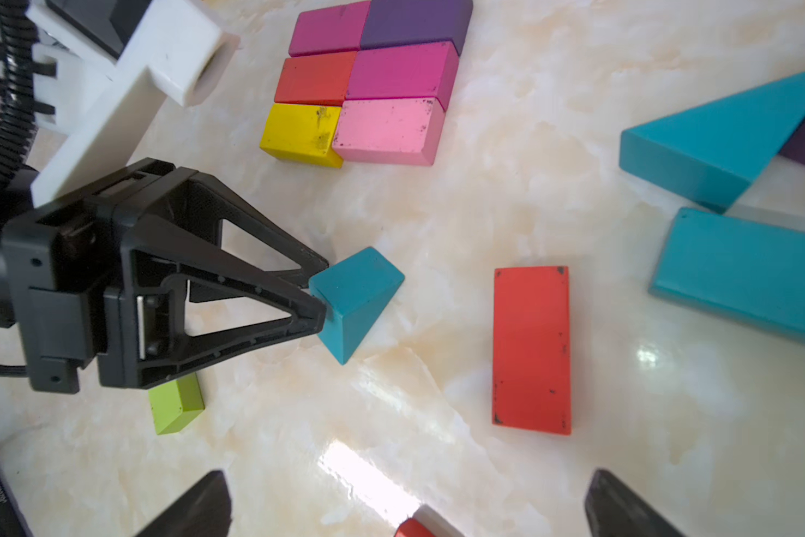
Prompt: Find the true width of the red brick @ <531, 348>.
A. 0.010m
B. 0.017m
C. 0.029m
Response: C. 0.029m

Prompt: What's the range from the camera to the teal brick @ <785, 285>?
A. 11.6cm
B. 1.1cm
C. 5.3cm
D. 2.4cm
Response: A. 11.6cm

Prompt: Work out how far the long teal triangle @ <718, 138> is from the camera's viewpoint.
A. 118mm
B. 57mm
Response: A. 118mm

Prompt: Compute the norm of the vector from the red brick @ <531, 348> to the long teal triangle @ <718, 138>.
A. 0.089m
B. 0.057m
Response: A. 0.089m

